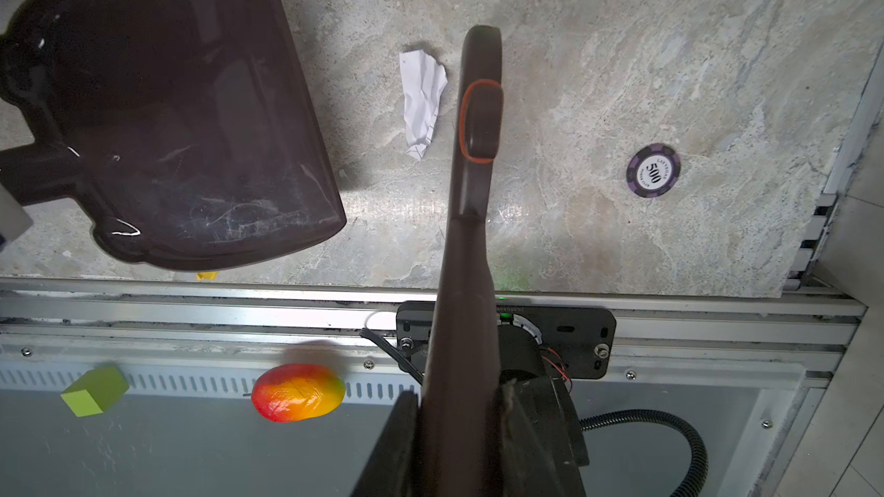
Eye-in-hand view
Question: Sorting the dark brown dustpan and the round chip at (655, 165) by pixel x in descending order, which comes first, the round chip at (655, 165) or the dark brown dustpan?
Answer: the round chip

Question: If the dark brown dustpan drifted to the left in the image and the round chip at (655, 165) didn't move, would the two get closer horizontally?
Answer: no

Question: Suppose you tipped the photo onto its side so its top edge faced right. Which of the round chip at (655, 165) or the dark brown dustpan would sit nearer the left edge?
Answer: the round chip

